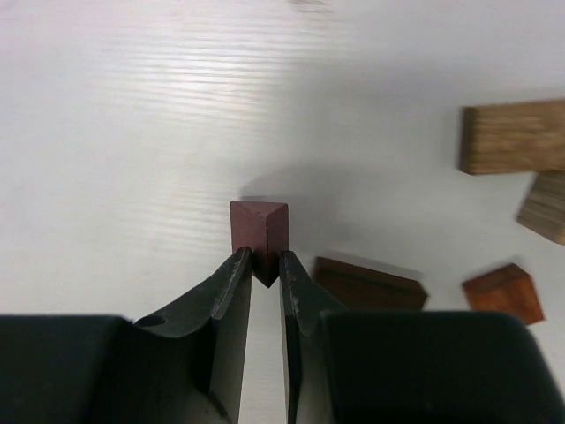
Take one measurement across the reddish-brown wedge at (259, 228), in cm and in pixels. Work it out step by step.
Actual span ~ 3.5 cm
Edges: (259, 201), (259, 279)
Span in pixels = 279 - 201 = 78 px
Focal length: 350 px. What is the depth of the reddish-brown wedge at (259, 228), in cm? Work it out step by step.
Distance = focal length * actual span / span in pixels = 350 * 3.5 / 78 = 15.7 cm
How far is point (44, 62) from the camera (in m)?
0.162
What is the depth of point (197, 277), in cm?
19.5
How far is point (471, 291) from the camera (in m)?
0.187
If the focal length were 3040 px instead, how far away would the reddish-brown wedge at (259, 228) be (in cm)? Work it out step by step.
Distance = focal length * actual span / span in pixels = 3040 * 3.5 / 78 = 136.4 cm
